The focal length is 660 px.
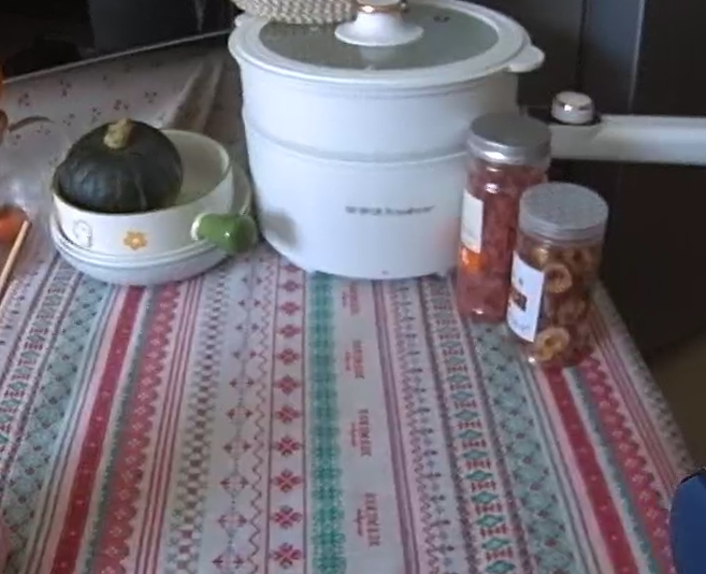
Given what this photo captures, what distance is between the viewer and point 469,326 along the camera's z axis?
60.3 cm

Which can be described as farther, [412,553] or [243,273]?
[243,273]

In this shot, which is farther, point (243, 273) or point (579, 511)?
point (243, 273)

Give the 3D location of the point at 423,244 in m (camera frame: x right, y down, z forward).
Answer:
(0.055, -0.033, 0.617)

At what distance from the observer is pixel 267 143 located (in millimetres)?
611

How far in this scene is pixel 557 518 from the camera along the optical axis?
1.464ft

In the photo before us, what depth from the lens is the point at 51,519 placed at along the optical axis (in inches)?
17.48

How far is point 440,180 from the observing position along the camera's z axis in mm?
583

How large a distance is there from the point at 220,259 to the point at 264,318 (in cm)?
7.4

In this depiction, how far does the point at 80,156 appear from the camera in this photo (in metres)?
0.618

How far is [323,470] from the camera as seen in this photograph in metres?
0.487

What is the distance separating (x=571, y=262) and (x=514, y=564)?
7.92 inches

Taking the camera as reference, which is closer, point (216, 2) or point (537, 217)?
point (537, 217)

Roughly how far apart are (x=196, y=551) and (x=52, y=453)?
129 mm

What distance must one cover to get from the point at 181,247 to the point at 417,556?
314mm

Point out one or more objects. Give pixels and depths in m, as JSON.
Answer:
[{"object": "white electric pot", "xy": [378, 155], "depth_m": 0.566}, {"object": "dark squash", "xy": [119, 167], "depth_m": 0.611}]

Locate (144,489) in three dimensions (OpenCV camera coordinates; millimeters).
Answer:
(-128, 126, 469)

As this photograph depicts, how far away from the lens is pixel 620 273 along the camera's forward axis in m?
0.862
